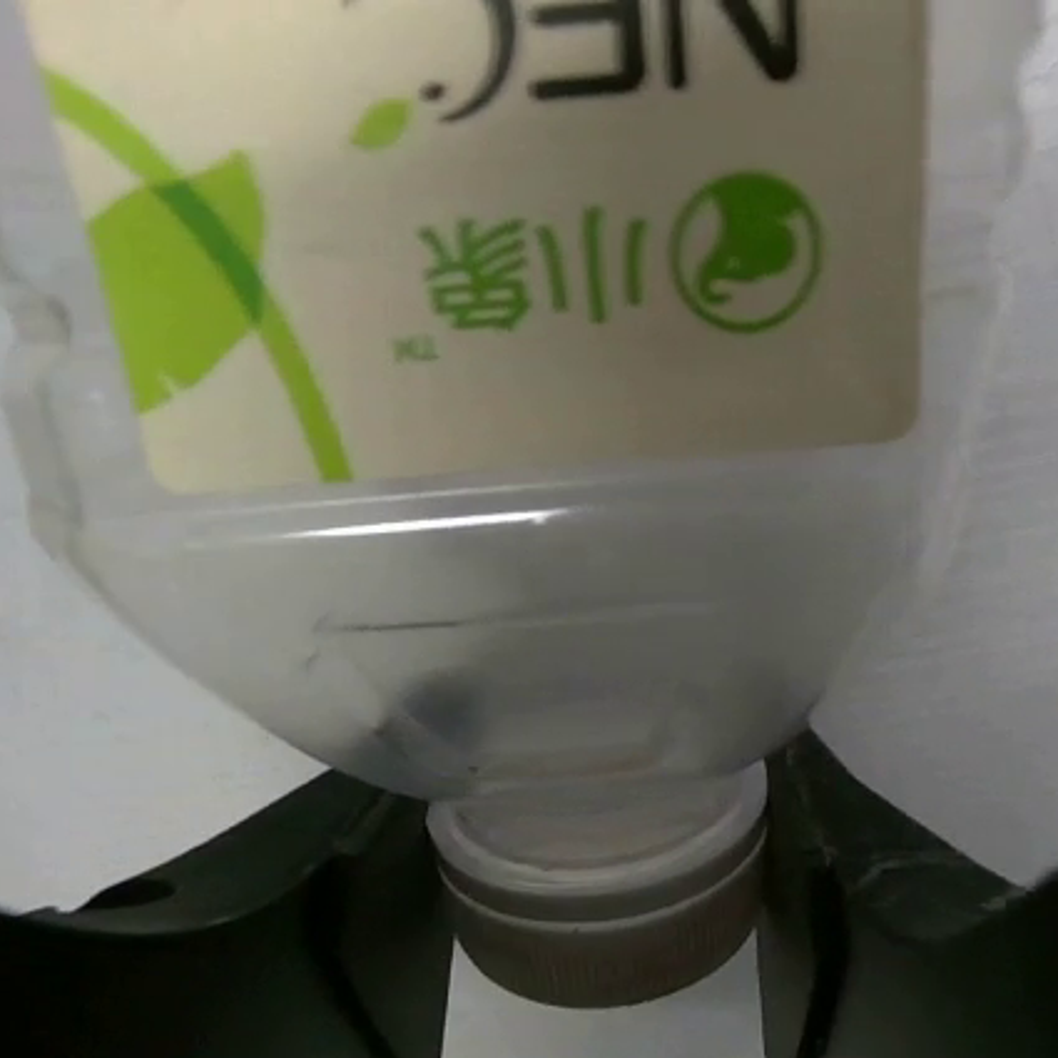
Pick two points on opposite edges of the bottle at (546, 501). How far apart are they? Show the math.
True size ≈ 13.9 cm
Endpoints: (31, 501), (947, 501)
Size in the image = 947 - 31 = 916 px
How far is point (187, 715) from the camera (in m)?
0.16
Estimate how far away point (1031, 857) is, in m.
0.16
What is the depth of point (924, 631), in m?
0.15
